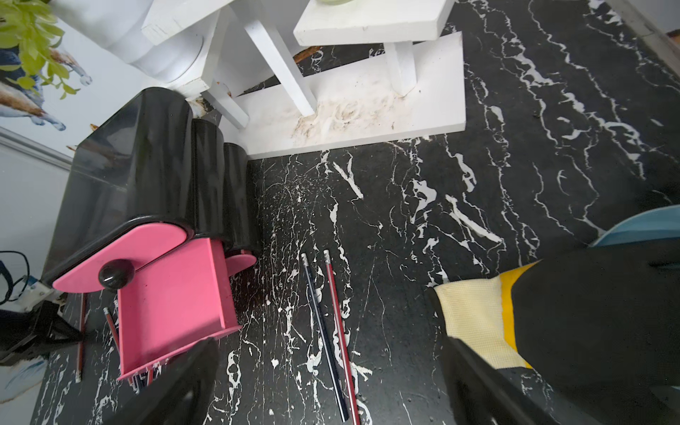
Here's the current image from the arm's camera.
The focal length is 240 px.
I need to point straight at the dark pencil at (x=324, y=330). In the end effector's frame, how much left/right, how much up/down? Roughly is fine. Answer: You'd move 1 centimeter left and 17 centimeters down.
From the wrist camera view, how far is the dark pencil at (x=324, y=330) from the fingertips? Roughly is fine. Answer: Close to 22 centimeters.
